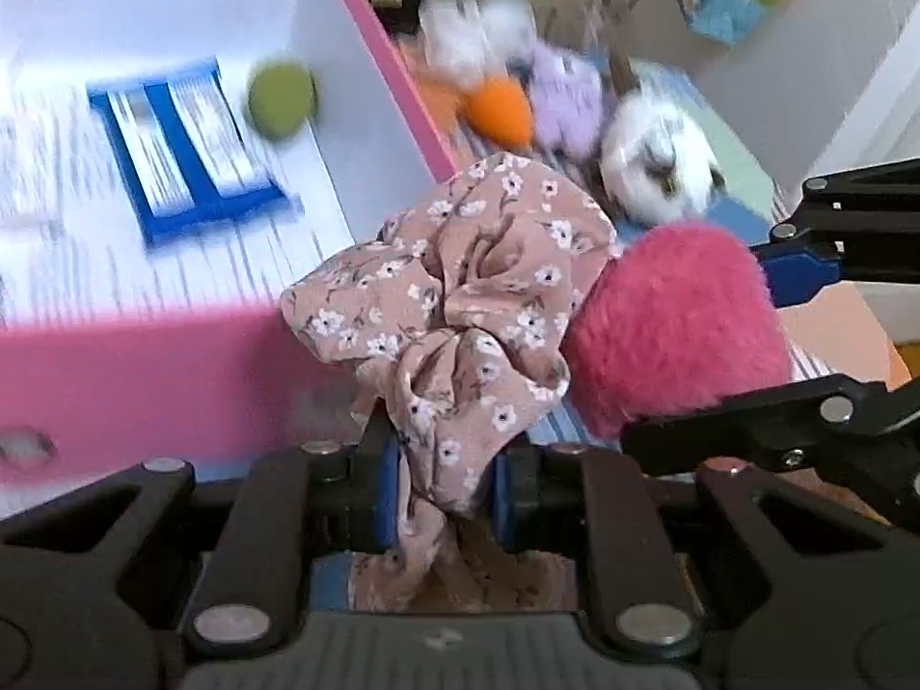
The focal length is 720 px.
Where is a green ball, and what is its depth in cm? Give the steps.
Position in the image: (281, 97)
Edge pixels: (282, 58), (282, 143)
Apparent size = 143 - 58 = 85 px
Actual size ~ 5.1 cm
Distance = focal length * actual size / apparent size = 720 * 5.1 / 85 = 43.2 cm
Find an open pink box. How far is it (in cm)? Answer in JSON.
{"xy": [121, 368], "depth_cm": 19.7}
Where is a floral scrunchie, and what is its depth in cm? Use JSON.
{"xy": [460, 298], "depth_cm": 15.6}
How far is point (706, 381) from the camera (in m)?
0.150
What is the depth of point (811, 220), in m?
0.190
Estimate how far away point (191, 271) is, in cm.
33.7
